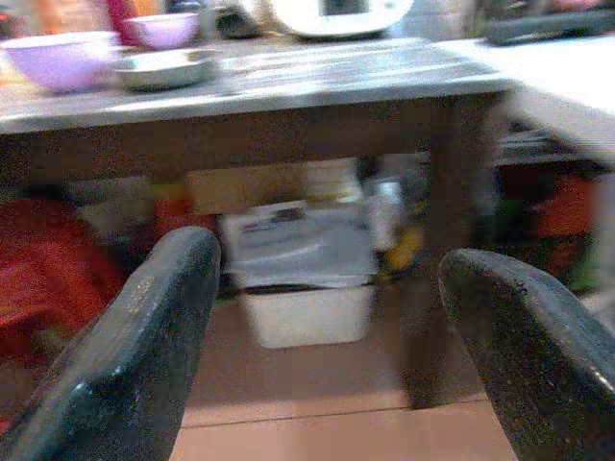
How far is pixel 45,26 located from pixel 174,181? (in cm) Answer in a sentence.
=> As the crow flies, pixel 45,26 to pixel 174,181 is 43.6 centimetres.
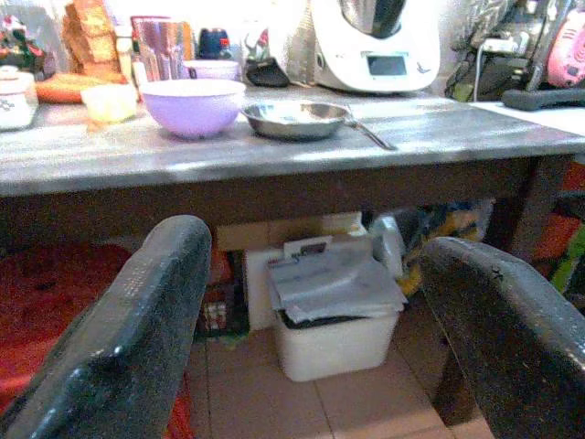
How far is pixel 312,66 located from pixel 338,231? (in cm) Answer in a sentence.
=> As the crow flies, pixel 312,66 to pixel 338,231 is 47.0 centimetres.
